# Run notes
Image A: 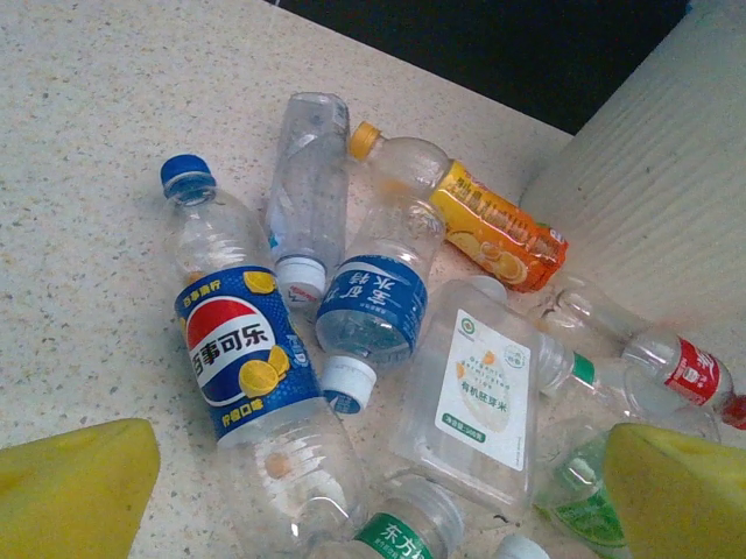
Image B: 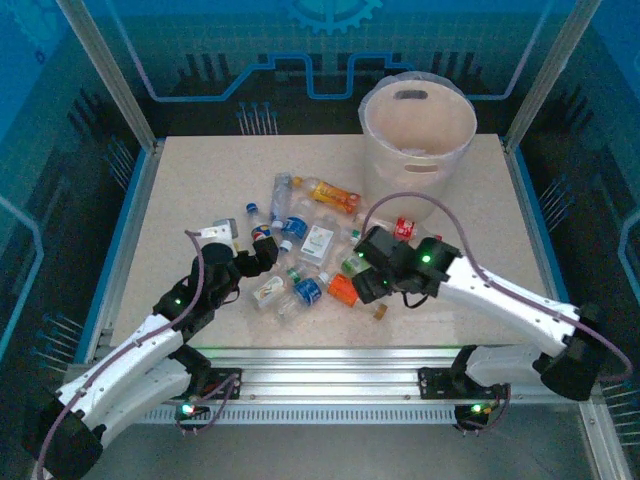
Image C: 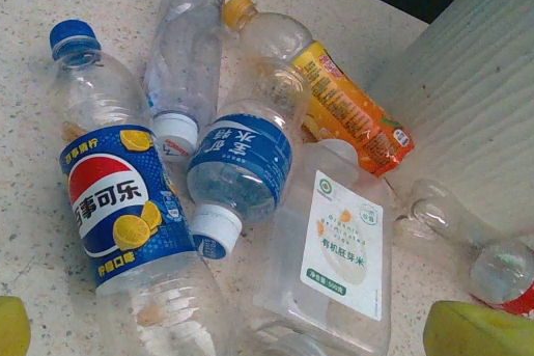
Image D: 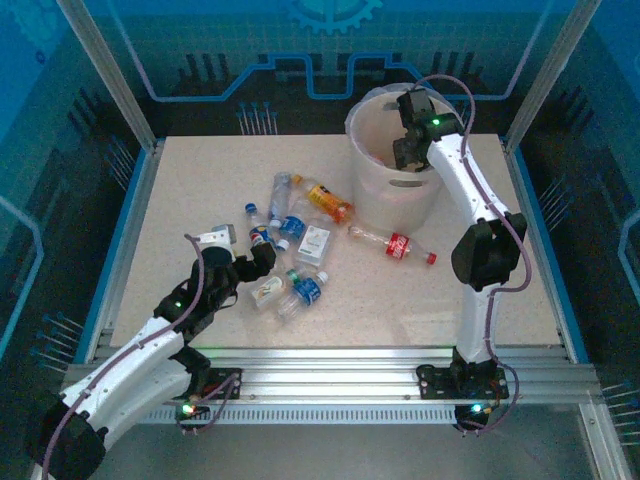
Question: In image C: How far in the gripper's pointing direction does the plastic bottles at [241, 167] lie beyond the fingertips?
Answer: 15.0 centimeters.

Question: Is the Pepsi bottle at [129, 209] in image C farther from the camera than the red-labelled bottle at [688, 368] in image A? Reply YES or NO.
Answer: NO.

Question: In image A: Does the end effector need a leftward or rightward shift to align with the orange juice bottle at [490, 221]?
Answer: Right.

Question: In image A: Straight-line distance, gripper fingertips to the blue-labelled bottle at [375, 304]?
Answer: 16.6 centimeters.

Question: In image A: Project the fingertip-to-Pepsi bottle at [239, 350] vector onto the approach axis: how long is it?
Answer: 10.7 centimeters.

